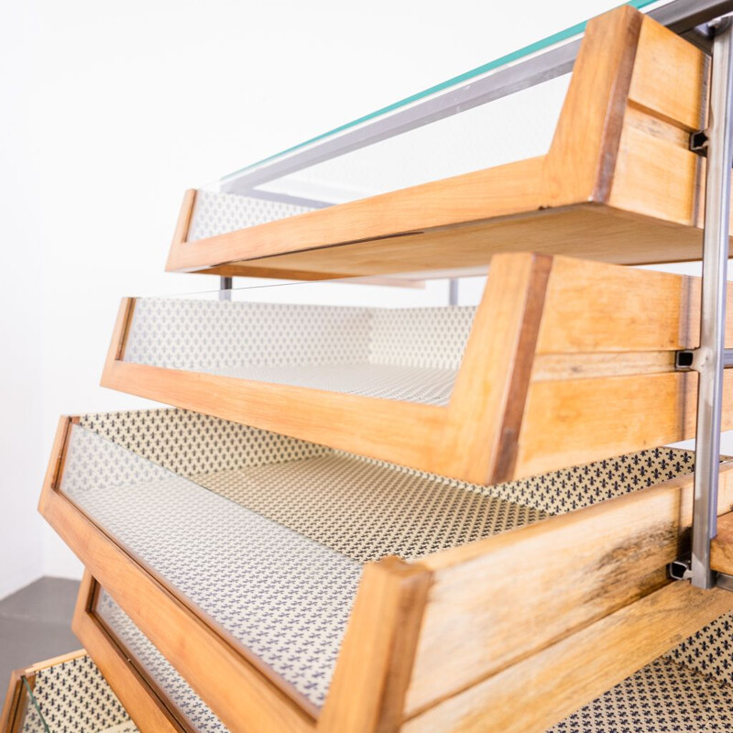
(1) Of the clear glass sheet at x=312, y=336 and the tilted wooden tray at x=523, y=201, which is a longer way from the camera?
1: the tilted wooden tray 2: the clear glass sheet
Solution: 2: the clear glass sheet
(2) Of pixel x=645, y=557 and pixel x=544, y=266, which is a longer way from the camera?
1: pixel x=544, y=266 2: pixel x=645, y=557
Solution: 2: pixel x=645, y=557
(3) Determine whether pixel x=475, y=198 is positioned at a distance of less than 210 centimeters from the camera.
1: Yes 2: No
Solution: 1: Yes
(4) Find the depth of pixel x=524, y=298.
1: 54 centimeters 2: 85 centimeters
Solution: 2: 85 centimeters
